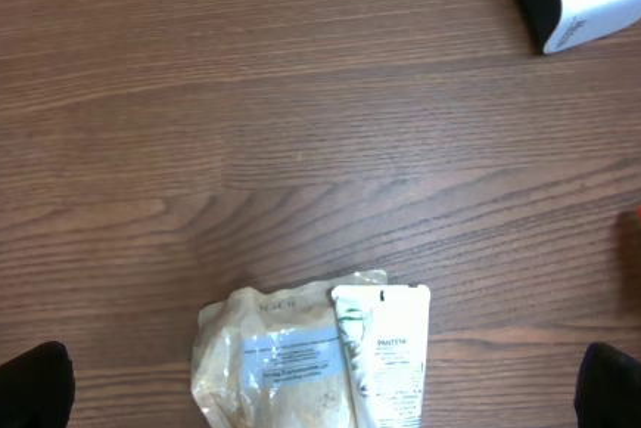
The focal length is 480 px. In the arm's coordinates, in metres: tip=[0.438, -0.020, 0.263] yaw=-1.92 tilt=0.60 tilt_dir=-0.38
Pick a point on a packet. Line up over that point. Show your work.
Packet: at (271, 393)
Where the gripper would land: (309, 297)
Error right in the picture ≈ -0.025 m
Error up in the picture ≈ -0.062 m
Picture right, in the arm's axes = (cos(yaw), sin(yaw)) = (cos(-1.92), sin(-1.92)) = (-0.342, -0.940)
Picture up, in the arm's axes = (-sin(yaw), cos(yaw)) = (0.940, -0.342)
Move = error right × picture right + error up × picture up = -0.025 × (-0.342, -0.940) + (-0.062) × (0.940, -0.342) = (-0.050, 0.045) m
Target = tip + move = (0.438, -0.020) + (-0.050, 0.045) = (0.388, 0.025) m
Length of the move = √((-0.050)² + 0.045²) = 0.067 m
Lined up before the move (within 0.02 m)? 0.067 ≥ 0.02, so no
